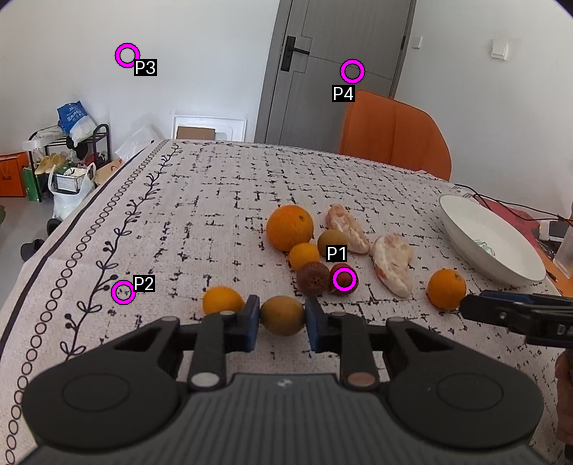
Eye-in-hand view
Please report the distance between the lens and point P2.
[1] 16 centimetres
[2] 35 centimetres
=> [1]
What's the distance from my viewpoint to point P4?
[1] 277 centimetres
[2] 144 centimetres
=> [2]
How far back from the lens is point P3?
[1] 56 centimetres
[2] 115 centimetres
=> [2]
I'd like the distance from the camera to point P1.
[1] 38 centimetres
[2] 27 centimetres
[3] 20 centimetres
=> [3]
